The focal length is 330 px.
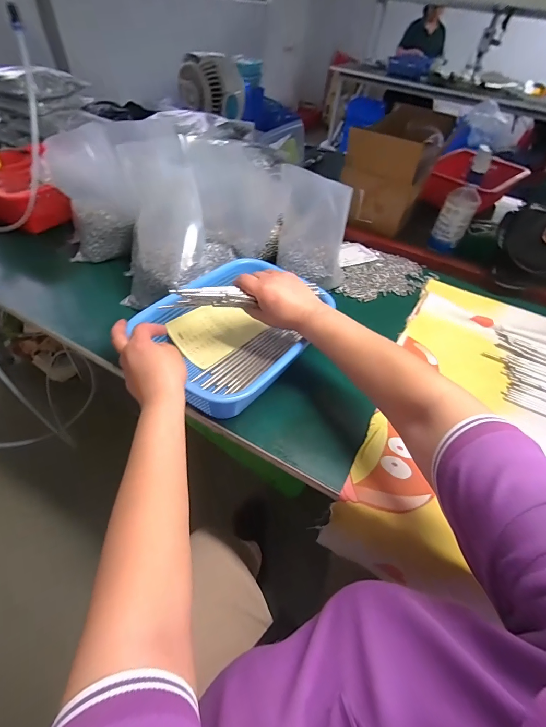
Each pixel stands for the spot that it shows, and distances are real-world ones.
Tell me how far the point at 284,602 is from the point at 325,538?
2.084 ft

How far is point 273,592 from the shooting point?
936 millimetres

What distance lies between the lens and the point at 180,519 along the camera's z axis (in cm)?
28.3

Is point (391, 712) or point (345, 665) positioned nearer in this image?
point (391, 712)

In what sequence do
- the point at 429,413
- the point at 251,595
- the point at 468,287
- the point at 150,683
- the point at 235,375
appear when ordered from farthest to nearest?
the point at 468,287 → the point at 251,595 → the point at 235,375 → the point at 429,413 → the point at 150,683

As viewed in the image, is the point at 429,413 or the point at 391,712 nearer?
the point at 391,712

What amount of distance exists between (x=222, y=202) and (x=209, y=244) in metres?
0.124

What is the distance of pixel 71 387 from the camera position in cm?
116.7

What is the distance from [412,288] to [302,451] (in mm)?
462

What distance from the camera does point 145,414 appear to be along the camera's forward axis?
32.8cm

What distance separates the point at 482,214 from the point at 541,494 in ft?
3.684

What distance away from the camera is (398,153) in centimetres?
68.4

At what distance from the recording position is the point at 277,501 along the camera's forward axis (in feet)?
3.337

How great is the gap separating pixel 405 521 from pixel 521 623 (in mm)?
180

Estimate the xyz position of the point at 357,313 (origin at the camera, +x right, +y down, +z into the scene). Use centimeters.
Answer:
(16.4, -9.8, 63.7)

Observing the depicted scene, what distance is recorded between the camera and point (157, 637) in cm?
21.2

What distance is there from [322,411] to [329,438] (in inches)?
1.73

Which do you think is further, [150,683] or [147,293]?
[147,293]

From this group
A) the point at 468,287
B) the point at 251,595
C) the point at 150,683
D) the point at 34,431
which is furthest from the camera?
the point at 34,431

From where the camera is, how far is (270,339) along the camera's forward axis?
54.4 cm

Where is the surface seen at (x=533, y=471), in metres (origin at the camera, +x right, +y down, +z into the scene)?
(0.180, 0.075, 0.227)

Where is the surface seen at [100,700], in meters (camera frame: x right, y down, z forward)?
(-0.093, 0.182, 0.176)

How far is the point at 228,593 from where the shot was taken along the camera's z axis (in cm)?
51.2
